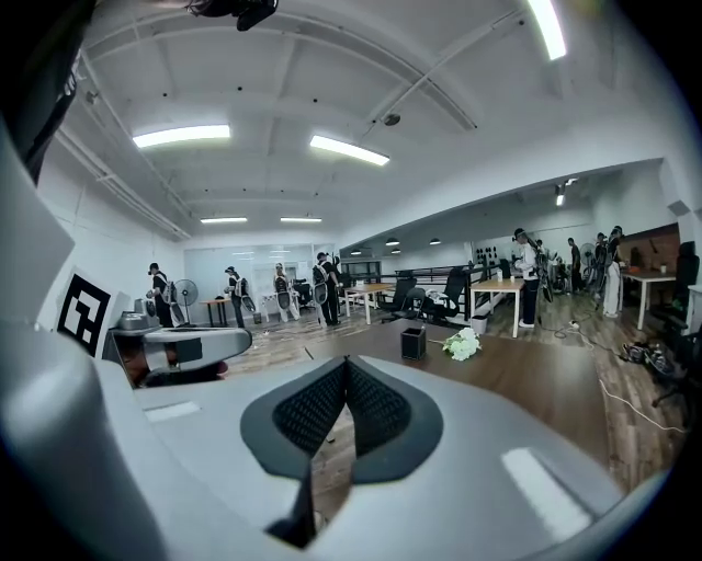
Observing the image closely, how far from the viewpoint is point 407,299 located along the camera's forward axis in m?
2.997

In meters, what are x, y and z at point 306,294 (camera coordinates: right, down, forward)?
(-1.356, 0.612, 5.253)

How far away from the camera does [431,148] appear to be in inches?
102.31

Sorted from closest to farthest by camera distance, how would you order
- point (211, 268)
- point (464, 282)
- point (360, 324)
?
point (464, 282)
point (360, 324)
point (211, 268)

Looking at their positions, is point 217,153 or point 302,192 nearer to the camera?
point 217,153

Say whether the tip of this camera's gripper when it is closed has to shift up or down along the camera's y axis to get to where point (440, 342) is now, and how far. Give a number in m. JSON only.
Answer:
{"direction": "down", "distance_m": 0.308}

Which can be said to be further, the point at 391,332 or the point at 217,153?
the point at 217,153

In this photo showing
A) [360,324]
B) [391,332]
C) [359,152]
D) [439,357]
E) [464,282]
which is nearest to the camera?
[439,357]

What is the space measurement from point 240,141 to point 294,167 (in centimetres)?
134.8

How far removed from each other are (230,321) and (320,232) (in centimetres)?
430.2

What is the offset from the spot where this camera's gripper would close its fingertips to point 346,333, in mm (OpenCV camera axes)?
(-40, 1093, 3038)

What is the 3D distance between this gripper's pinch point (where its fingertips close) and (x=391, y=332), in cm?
105.9

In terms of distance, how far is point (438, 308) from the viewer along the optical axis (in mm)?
2508

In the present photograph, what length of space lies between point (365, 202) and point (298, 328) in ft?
13.062

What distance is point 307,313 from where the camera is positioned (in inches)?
199.42

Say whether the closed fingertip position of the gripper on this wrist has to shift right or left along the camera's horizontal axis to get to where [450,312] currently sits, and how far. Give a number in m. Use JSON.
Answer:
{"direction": "right", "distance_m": 1.660}

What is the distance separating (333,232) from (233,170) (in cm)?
395.4

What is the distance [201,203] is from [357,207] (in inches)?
188.76

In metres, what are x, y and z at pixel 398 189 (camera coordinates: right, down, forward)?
(1.184, -2.039, 3.560)

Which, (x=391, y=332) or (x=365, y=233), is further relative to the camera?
(x=365, y=233)

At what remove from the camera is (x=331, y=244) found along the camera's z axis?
6215mm

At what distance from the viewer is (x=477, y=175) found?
2.037 meters

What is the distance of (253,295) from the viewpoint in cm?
500.5

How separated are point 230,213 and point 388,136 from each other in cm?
510.4

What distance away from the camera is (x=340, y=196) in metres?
5.136

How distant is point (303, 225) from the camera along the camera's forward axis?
570.9 centimetres

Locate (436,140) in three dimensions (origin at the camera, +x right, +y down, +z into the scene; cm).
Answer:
(170.3, -262.2, 247.1)
